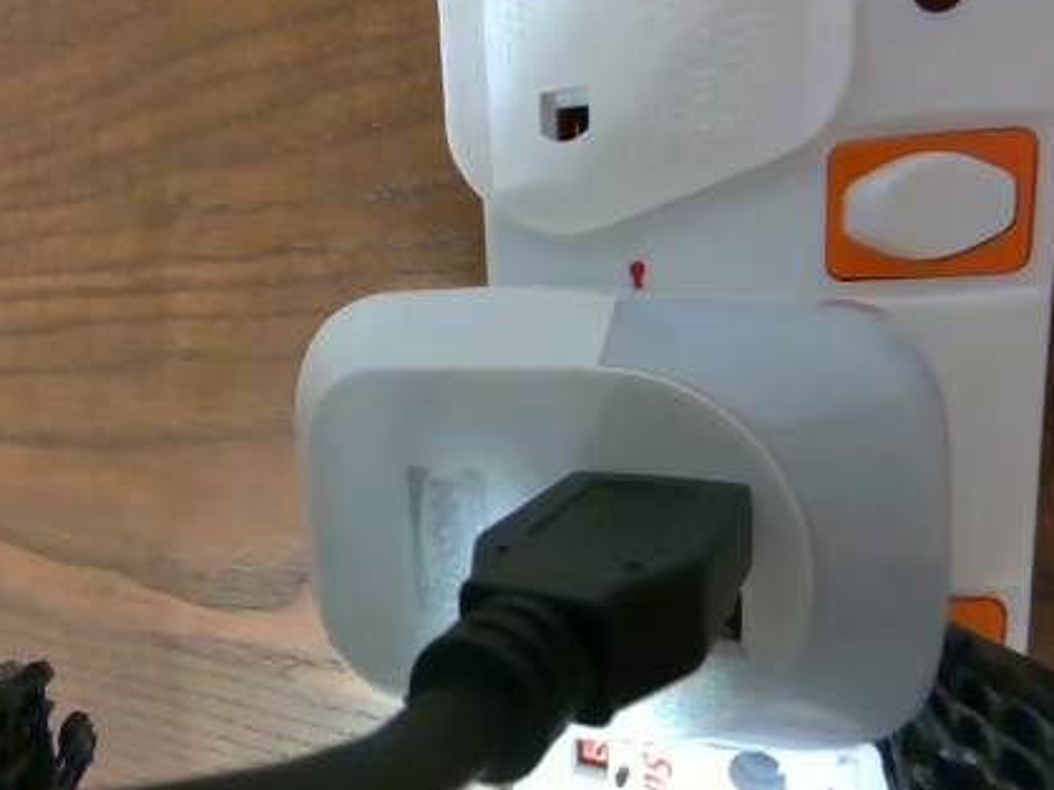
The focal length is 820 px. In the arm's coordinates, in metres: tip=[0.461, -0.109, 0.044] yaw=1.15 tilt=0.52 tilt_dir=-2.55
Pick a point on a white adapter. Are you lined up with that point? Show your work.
White adapter: at (760, 134)
Going straight down, the gripper lands at: (423, 710)
Error right in the image ~ 0.031 m
Error up in the image ~ 0.066 m
Image right, in the arm's axes = (cos(yaw), sin(yaw)) = (cos(1.15), sin(1.15)) = (0.408, 0.913)
Image up, in the arm's axes = (-sin(yaw), cos(yaw)) = (-0.913, 0.408)
Move = error right * image right + error up * image up = 0.031 * (0.408, 0.913) + 0.066 * (-0.913, 0.408) = (-0.048, 0.055) m
New position = tip + move = (0.461, -0.109) + (-0.048, 0.055) = (0.413, -0.054) m
Length of the move = sqrt((-0.048)**2 + 0.055**2) = 0.073 m
Lined up (within 0.02 m)? 0.073 >= 0.02, so no
